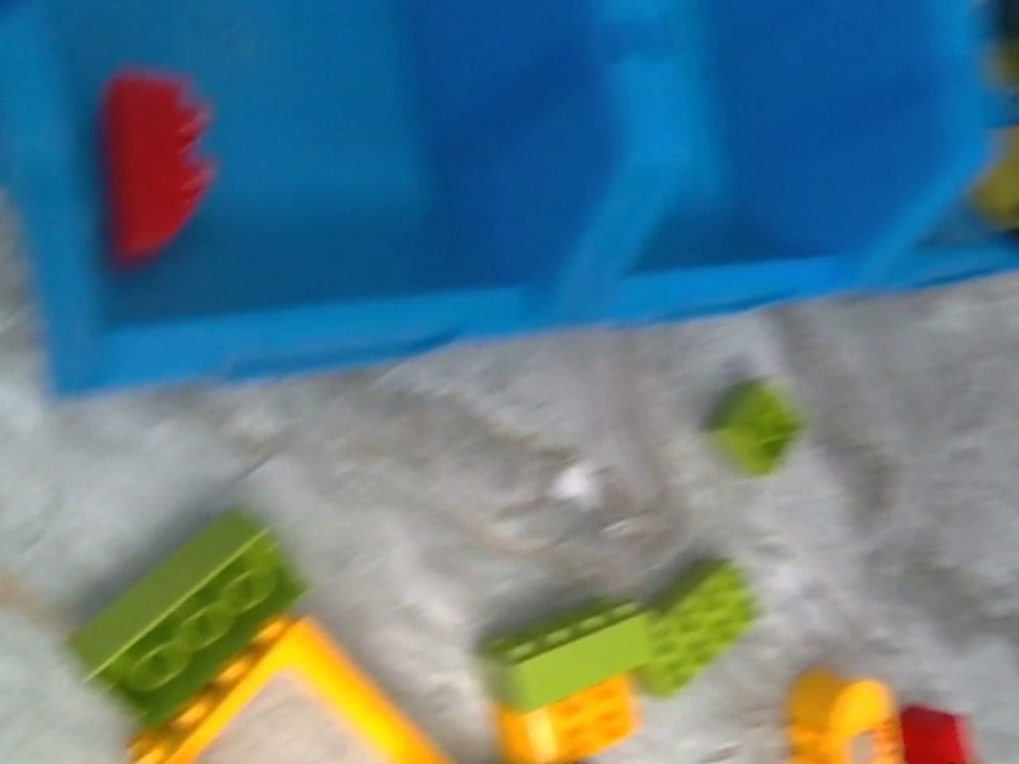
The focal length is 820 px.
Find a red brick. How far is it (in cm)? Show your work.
Pixel: (151, 158)
Edge pixels: (151, 72), (161, 248)
Size in the image = sqrt((161 - 151)**2 + (248 - 72)**2) = 176 px
True size ~ 4.7 cm
Depth = focal length * true size / size in the image = 820 * 4.7 / 176 = 21.9 cm
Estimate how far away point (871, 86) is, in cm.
31.1
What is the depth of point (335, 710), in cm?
28.7
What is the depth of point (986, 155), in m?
0.294
